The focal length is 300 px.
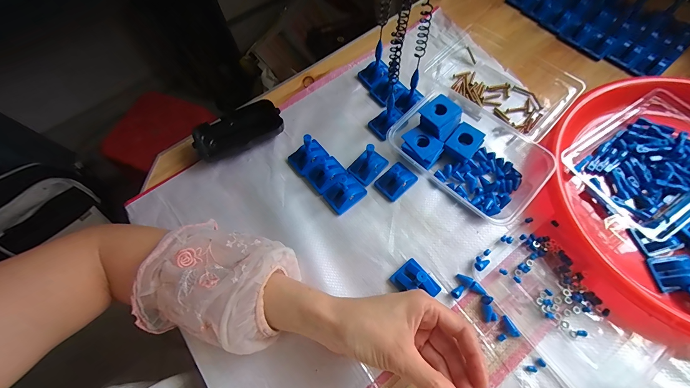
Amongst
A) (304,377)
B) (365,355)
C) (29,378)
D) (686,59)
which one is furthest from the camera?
(686,59)

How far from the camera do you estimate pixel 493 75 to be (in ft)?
1.424

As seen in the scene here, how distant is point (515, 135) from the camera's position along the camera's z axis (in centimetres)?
39.2

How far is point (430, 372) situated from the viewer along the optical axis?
8.89 inches

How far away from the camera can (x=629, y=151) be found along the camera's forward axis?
36.2 cm

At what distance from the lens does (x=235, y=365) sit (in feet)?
0.960

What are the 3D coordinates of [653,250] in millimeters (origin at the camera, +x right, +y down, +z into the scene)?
(328, 60, 321)

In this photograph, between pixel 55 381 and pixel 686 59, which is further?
pixel 686 59

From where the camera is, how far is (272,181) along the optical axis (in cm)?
37.4

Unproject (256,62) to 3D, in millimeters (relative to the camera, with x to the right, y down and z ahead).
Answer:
(-336, -496, 1140)

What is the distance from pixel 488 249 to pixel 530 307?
6.8 cm

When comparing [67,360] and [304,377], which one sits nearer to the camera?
[304,377]

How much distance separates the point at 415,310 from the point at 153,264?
0.757ft

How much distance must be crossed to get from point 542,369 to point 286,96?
17.16 inches

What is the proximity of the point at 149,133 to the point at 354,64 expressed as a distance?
35.38 inches

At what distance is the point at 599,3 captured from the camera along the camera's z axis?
45.9 cm

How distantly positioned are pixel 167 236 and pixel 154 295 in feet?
0.172

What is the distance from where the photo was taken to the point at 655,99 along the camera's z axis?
0.366 metres

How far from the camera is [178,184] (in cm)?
38.3

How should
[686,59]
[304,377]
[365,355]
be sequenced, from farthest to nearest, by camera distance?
[686,59], [304,377], [365,355]

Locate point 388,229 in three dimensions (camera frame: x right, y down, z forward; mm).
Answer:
(50, 41, 348)

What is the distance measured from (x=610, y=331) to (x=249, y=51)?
1.215 meters

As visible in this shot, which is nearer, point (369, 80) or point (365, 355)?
point (365, 355)
